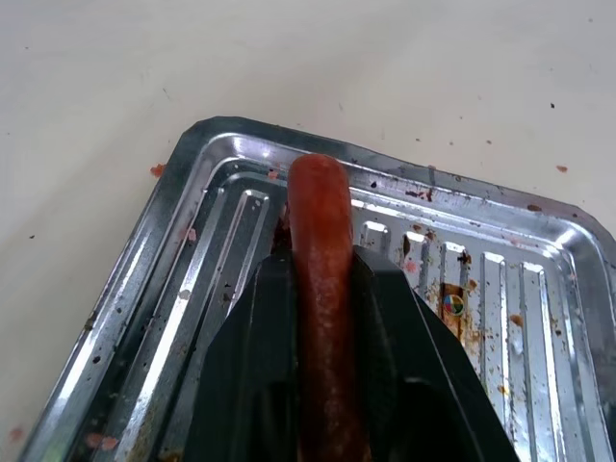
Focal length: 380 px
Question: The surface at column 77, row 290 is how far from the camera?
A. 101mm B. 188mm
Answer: A

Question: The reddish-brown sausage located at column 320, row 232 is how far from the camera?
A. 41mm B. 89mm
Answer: B

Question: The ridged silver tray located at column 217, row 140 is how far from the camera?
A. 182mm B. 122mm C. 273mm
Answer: B

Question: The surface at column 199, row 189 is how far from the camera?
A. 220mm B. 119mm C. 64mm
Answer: B

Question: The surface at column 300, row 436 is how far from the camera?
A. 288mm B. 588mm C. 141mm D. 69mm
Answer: D

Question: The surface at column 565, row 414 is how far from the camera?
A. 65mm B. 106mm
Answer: B

